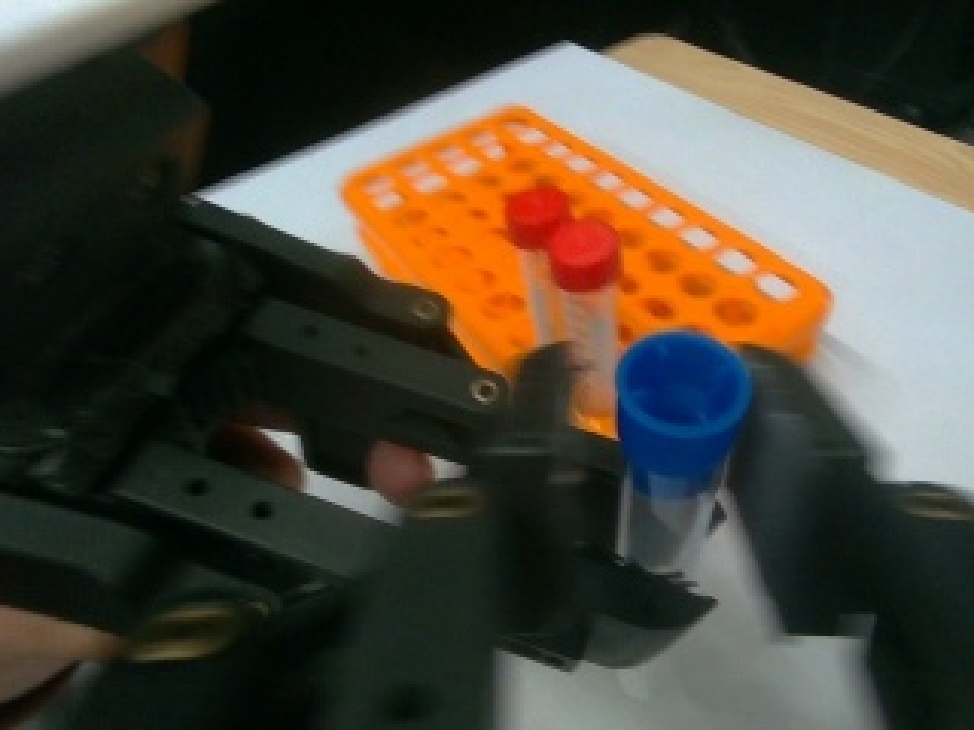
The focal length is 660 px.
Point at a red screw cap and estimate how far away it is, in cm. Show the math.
Location: (585, 241)
Edges: (549, 255), (619, 255)
Size in pixels = 619 - 549 = 70 px
Real size: about 1.9 cm
Distance = focal length * real size / size in pixels = 660 * 1.9 / 70 = 17.9 cm
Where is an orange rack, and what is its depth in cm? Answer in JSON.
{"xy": [707, 281], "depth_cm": 27.7}
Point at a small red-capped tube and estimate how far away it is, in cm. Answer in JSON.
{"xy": [540, 205], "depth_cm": 19.6}
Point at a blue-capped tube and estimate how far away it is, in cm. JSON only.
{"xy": [683, 384], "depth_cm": 7.4}
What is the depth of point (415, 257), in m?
0.308
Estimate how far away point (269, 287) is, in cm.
12.9
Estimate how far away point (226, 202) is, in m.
0.455
